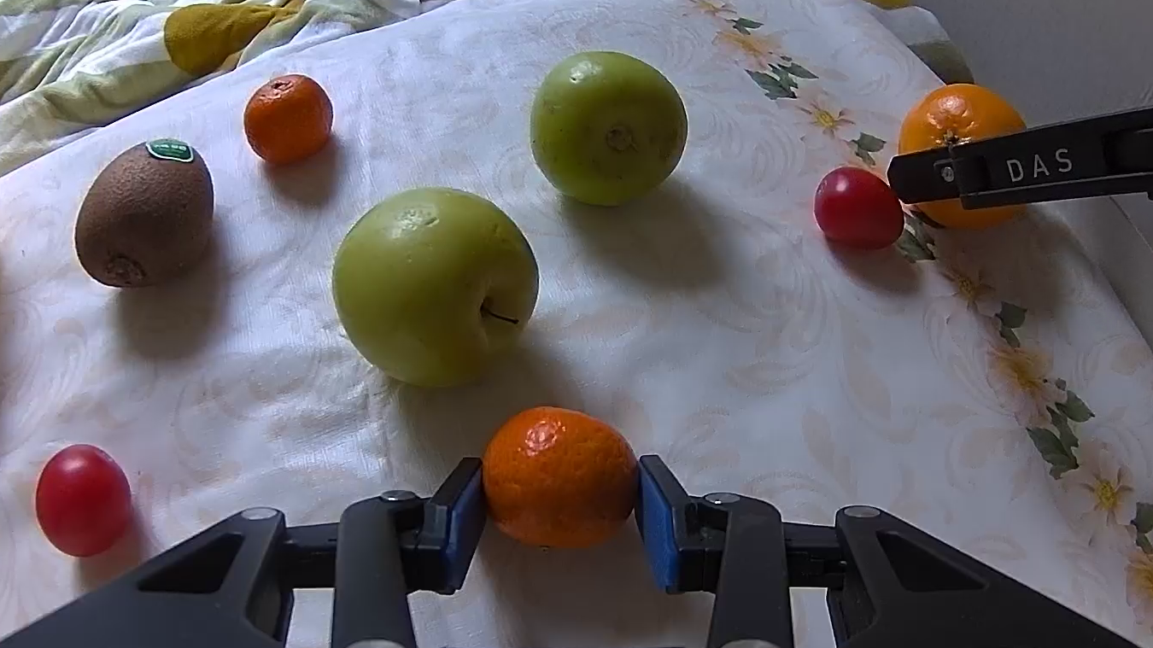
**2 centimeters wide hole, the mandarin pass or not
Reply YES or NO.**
NO

